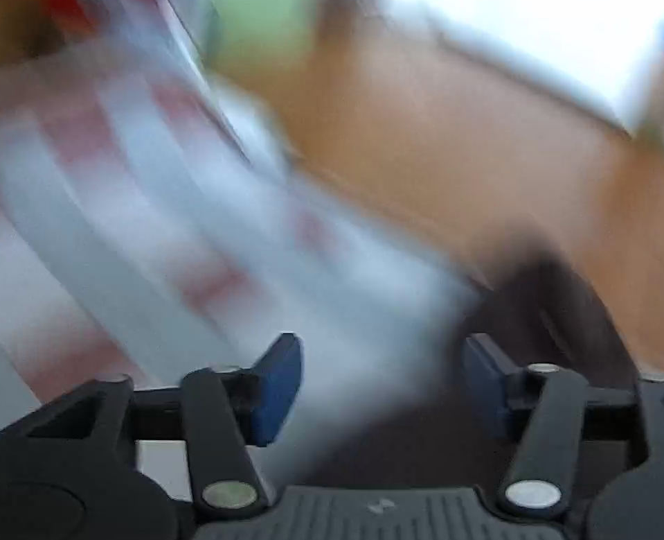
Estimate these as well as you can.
> I need to know: is the spot at pixel <600, 19> nearer the camera than the spot at pixel <52, 298> is? (Y/N)
N.
> I need to know: is the spot at pixel <85, 230> nearer the camera than the spot at pixel <508, 184> is? (Y/N)
Y.
> I need to know: is the spot at pixel <579, 76> nearer the camera than the spot at pixel <547, 504> is? (Y/N)
N.
> What is the direct line distance between the spot at pixel <508, 184> and the spot at pixel <579, 76> (cm)?
Around 98.7 cm.
> Estimate the distance between the camera and the spot at pixel <536, 321>. In cm, please.
Around 38.2 cm.
> If you stretched a string from the spot at pixel <52, 298> straight to the spot at pixel <536, 321>, how long would it be (cm)?
Around 37.3 cm.
> What's the length of the vector from the spot at pixel <85, 230> to the spot at pixel <547, 504> (cm)?
Around 43.4 cm.
